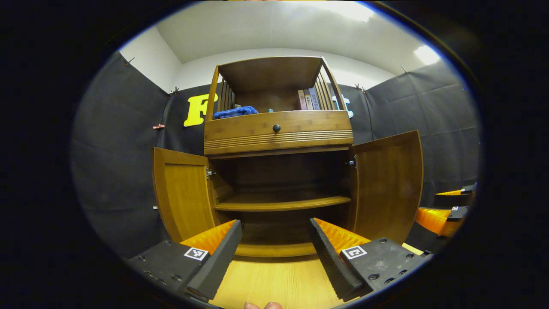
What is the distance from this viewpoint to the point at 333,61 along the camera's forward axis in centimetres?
114.6

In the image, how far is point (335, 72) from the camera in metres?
1.116

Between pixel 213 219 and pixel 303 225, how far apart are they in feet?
1.893

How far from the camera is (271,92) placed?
90.7cm

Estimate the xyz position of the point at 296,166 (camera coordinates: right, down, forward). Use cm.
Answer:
(14.5, 6.3, 85.8)

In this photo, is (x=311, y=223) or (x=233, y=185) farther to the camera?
(x=233, y=185)

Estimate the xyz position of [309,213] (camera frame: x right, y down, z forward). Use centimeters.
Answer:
(23.4, 41.5, 80.7)

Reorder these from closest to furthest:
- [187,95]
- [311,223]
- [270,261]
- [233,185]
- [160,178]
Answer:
[311,223] < [160,178] < [270,261] < [233,185] < [187,95]

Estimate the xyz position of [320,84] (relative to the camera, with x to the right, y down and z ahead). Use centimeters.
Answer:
(27.8, -48.9, 67.2)

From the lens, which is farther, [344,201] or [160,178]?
[344,201]

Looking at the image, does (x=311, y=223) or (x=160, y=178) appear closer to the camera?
(x=311, y=223)

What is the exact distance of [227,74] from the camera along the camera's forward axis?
65.4cm

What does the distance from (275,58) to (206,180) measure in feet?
2.461

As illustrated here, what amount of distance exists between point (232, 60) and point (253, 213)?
1.672 meters

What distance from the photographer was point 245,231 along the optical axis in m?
0.718

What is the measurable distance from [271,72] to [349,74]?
110.8 centimetres

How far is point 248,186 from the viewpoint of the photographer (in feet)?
2.774

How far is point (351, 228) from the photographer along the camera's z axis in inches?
15.87

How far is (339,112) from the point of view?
45.4cm

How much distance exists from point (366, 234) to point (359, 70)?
1937 millimetres

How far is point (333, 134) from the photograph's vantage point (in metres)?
0.448

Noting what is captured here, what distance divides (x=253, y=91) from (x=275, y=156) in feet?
1.891

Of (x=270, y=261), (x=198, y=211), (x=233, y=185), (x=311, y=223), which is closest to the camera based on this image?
(x=311, y=223)
